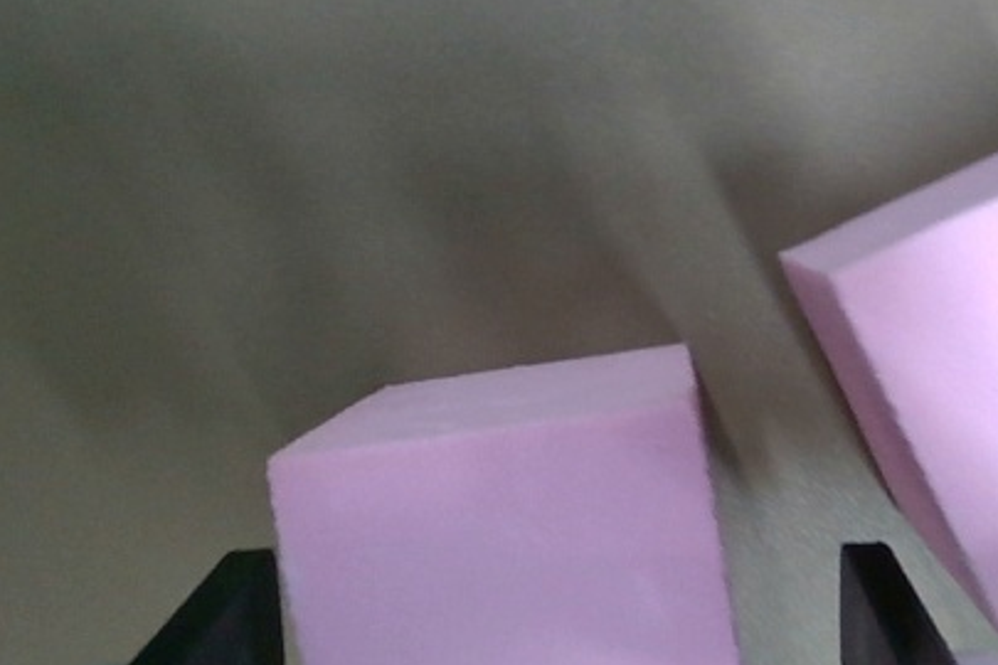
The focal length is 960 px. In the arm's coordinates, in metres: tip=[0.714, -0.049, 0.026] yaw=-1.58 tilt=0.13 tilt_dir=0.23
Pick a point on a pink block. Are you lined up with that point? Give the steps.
Pink block: at (511, 594)
Spot straight below the gripper: (564, 562)
Error right in the image ≈ -0.005 m
Error up in the image ≈ 0.004 m
Image right, in the arm's axes = (cos(yaw), sin(yaw)) = (cos(-1.58), sin(-1.58)) = (-0.009, -1.000)
Image up, in the arm's axes = (-sin(yaw), cos(yaw)) = (1.000, -0.009)
Move = error right × image right + error up × image up = -0.005 × (-0.009, -1.000) + 0.004 × (1.000, -0.009) = (0.004, 0.005) m
Goal = tip + move = (0.714, -0.049) + (0.004, 0.005) = (0.718, -0.044) m
Distance to move = √(0.004² + 0.005²) = 0.006 m
Lined up (within 0.02 m)? 0.006 < 0.02, so yes
